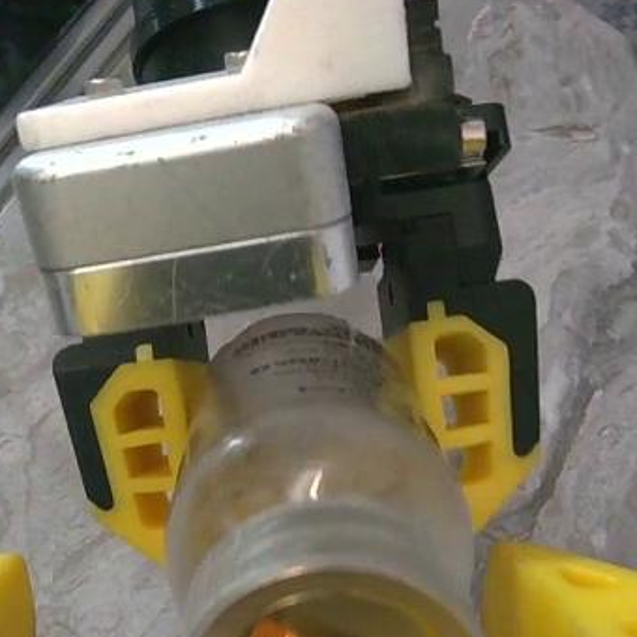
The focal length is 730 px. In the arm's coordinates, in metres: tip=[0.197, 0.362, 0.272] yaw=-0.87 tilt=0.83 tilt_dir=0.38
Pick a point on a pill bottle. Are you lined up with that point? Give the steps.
Pill bottle: pixel (323, 570)
Going straight down, the gripper lands at: (258, 583)
Error right in the image ≈ 0.003 m
Error up in the image ≈ 0.001 m
Image right, in the arm's axes = (cos(yaw), sin(yaw)) = (cos(-0.87), sin(-0.87)) = (0.645, -0.764)
Image up, in the arm's axes = (-sin(yaw), cos(yaw)) = (0.764, 0.645)
Move = error right × image right + error up × image up = 0.003 × (0.645, -0.764) + 0.001 × (0.764, 0.645) = (0.003, -0.002) m
Goal = tip + move = (0.197, 0.362) + (0.003, -0.002) = (0.200, 0.360) m
Length of the move = √(0.003² + (-0.002)²) = 0.004 m
Lined up (within 0.02 m)? 0.004 < 0.02, so yes
